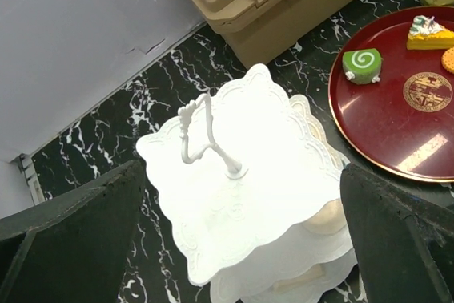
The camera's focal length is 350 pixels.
From what you can see, is the yellow cake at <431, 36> too wide to fit between fingers opened to 4 cm? Reply YES or NO.
YES.
Image-space vertical direction needed to move the yellow cake onto the dark red tray at <426, 146>: up or down?
down
